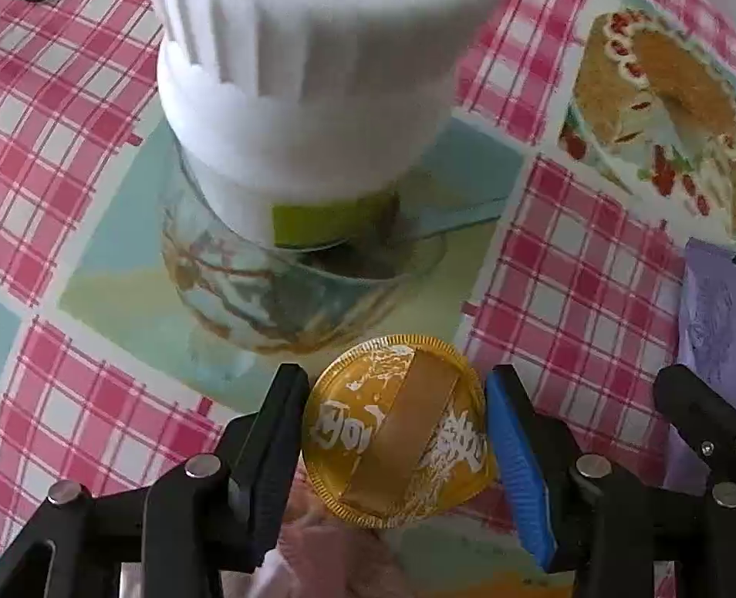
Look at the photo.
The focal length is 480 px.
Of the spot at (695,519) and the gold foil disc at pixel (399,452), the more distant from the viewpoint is the gold foil disc at pixel (399,452).
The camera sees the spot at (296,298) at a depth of 13.5 centimeters.
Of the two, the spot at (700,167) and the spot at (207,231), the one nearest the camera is the spot at (207,231).
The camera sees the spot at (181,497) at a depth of 6.9 centimeters.
